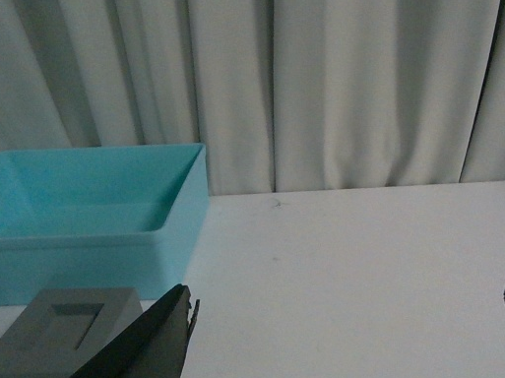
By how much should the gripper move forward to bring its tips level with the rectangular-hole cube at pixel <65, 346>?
13.9 centimeters.
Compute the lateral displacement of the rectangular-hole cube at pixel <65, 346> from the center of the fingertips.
Left: 20.2 centimeters.
